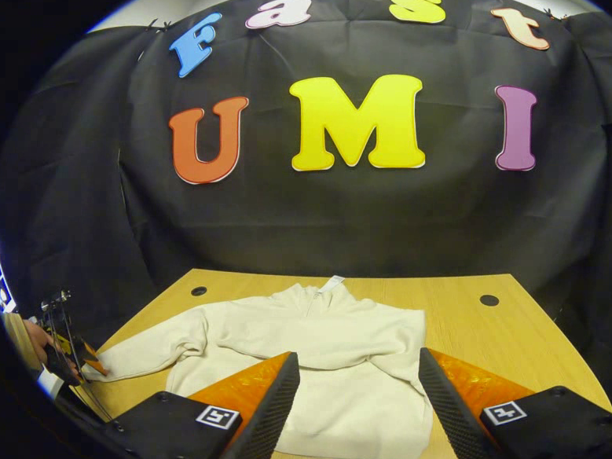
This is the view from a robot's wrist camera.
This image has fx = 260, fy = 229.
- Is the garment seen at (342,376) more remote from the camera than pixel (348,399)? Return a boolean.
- True
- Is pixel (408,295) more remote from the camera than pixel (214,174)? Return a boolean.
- False
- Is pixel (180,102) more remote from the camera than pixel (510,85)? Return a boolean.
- True
